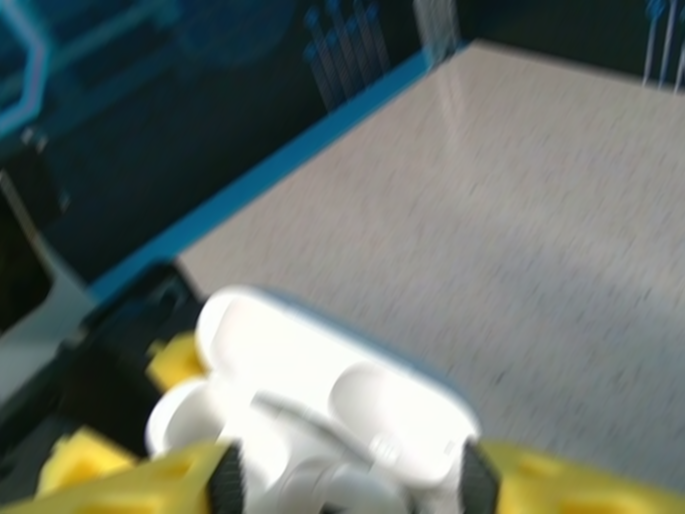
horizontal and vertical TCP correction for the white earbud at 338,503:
left by 0.002 m / down by 0.006 m
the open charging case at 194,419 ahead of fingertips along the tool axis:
0.018 m
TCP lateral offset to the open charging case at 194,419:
left by 0.032 m
